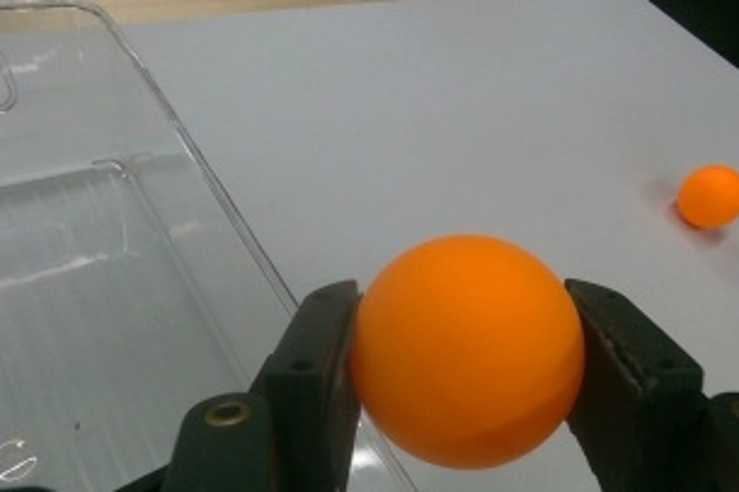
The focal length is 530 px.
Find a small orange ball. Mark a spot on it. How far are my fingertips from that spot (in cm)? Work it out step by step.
Where the fingertips would meet: pixel (454, 325), depth ~ 11.4 cm
Small orange ball: pixel (713, 187), depth ~ 32.3 cm
Forward = object depth - fingertip depth = 32.3 - 11.4 = 20.9 cm
Right of the fingertips ~ 17.8 cm
Down from the fingertips ~ -7.1 cm
Total distance = sqrt(forward**2 + right**2 + down**2) = sqrt(20.9**2 + 17.8**2 + (-7.1)**2) = 28.4 cm
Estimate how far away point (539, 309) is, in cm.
7.4
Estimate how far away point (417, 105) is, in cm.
34.5
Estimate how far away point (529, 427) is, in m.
0.074
